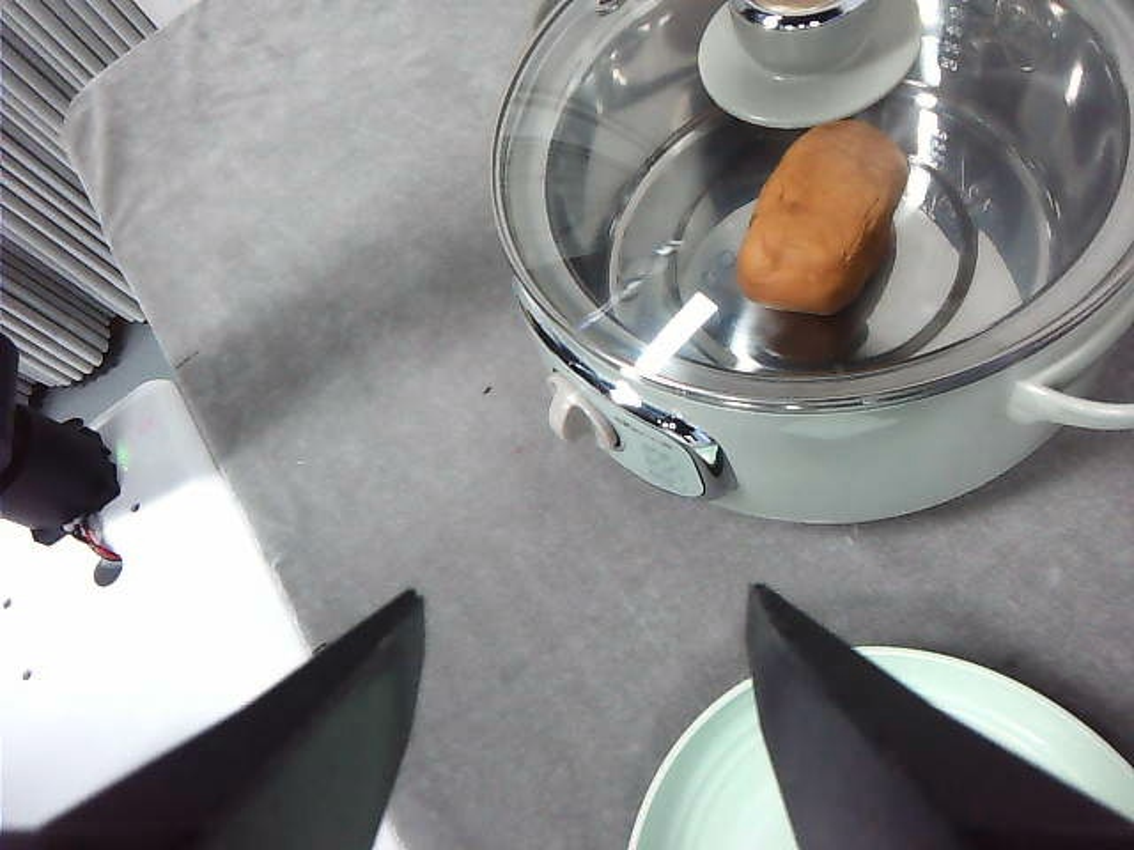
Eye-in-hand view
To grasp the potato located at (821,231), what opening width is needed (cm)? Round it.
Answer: Probably around 6 centimeters.
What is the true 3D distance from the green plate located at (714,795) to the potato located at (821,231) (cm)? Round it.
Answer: Approximately 23 centimeters.
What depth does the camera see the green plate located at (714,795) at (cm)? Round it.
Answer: The camera is 33 centimeters from the green plate located at (714,795).
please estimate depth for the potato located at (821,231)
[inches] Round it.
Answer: Somewhere near 12 inches.
